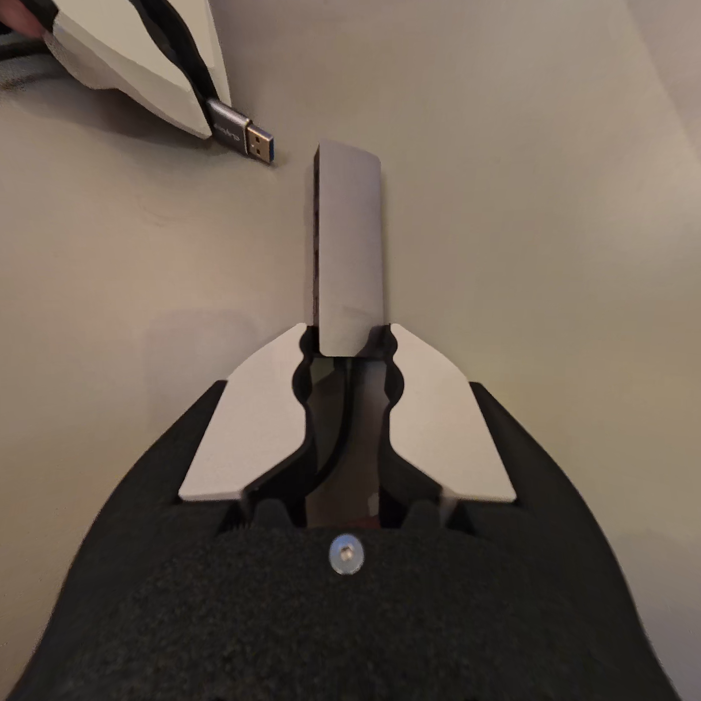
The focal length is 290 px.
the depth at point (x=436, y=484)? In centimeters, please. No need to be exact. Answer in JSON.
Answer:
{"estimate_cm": 6}
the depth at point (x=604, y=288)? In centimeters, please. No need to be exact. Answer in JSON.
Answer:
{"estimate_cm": 15}
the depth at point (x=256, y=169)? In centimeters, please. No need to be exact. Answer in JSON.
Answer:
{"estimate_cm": 15}
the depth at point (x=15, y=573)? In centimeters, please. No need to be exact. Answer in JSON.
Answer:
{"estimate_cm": 13}
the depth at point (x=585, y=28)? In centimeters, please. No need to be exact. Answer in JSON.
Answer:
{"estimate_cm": 17}
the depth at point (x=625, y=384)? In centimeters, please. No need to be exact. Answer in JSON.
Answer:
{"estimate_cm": 15}
